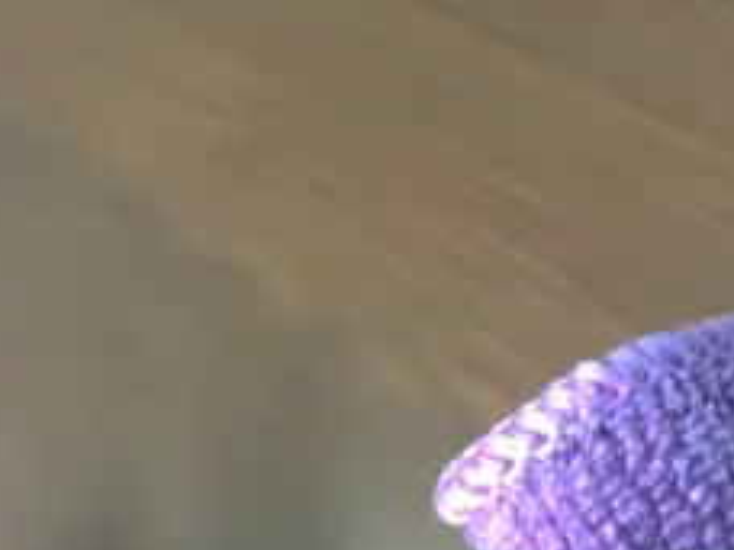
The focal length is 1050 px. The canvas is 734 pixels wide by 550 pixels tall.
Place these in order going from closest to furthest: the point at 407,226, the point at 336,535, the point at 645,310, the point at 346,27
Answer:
the point at 645,310 < the point at 336,535 < the point at 407,226 < the point at 346,27

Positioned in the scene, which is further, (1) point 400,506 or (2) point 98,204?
(2) point 98,204

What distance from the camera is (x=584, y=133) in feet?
1.33

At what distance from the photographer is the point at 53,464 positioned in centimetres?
48.2

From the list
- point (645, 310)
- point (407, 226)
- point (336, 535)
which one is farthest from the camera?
point (407, 226)

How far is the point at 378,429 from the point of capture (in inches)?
15.99

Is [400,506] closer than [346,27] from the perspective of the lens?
Yes

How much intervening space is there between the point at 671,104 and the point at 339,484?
191 mm

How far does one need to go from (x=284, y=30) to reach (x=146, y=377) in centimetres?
17.4

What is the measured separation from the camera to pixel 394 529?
1.272 feet

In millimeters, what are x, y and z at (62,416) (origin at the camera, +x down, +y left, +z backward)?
(59, 126, -490)

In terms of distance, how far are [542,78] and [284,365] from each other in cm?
15.7

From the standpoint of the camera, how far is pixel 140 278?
498 millimetres

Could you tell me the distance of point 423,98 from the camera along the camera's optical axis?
456 mm

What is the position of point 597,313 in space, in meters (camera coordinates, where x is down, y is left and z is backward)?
(0.014, -0.084, -0.376)

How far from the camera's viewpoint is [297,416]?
1.401 ft

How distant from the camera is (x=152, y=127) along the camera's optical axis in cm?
53.5

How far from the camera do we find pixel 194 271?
48.3cm

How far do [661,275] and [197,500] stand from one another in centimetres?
20.2

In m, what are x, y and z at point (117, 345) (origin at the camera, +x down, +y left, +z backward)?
(0.029, 0.104, -0.489)

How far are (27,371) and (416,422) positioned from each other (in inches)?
7.96

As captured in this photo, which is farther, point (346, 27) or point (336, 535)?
point (346, 27)

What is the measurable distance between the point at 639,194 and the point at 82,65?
327 millimetres
